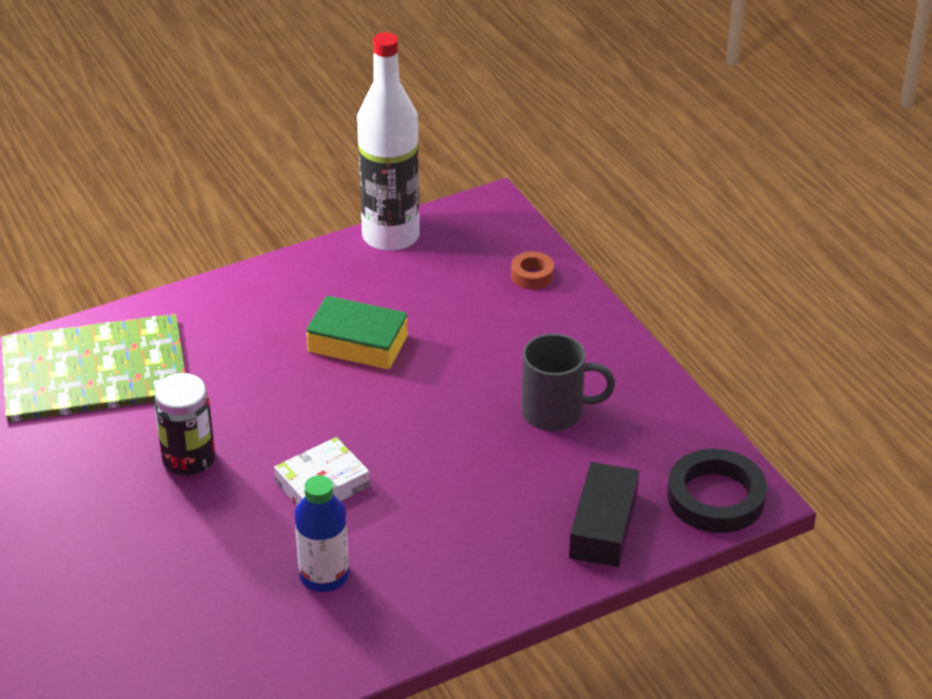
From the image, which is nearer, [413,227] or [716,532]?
[716,532]

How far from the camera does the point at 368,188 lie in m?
2.527

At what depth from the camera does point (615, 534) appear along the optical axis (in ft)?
7.027

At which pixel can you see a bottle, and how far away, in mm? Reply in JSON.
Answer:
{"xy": [388, 155], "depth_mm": 2480}

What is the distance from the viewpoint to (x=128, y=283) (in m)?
3.614

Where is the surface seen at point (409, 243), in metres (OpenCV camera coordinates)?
(-0.075, -0.140, 2.584)

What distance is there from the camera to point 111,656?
2.061 meters

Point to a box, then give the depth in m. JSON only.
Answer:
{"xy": [323, 463], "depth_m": 2.242}

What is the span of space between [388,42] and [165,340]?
460 millimetres

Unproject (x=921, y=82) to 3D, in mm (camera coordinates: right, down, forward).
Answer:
(960, -563, 4127)

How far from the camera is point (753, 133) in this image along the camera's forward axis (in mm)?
3983

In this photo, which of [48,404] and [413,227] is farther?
[413,227]

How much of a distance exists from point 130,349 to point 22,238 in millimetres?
1388

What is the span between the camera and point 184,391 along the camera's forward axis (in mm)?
2206

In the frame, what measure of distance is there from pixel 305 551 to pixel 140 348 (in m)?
0.450

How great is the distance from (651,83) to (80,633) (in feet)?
7.706

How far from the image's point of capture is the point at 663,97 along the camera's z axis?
408.0cm

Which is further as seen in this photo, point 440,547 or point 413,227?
point 413,227

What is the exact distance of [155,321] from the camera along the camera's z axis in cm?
245.3
